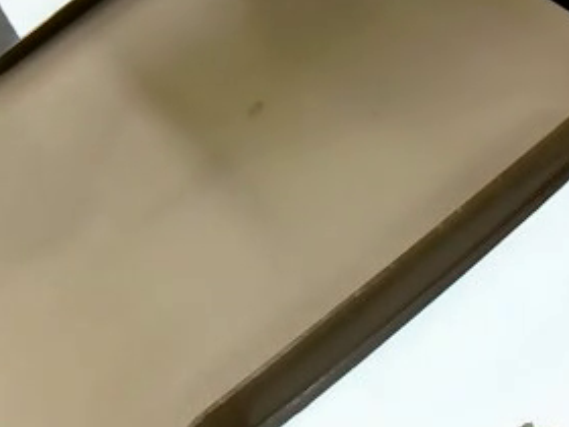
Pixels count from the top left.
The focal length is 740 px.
Using depth, how far is pixel (74, 295) from pixel (391, 137) (inches)? Return JSON.
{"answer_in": 10.4}
What's the distance from my viewpoint to pixel (352, 318) (inches)? Return JSON.
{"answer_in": 17.3}
Guess how far pixel (366, 159) is from the lens. In inches, please. Return JSON.
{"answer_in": 20.6}
From the camera, how far is pixel (74, 295) (inches)? Return JSON.
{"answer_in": 21.2}
camera distance: pixel (391, 137) less than pixel (492, 206)? Return JSON.
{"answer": false}
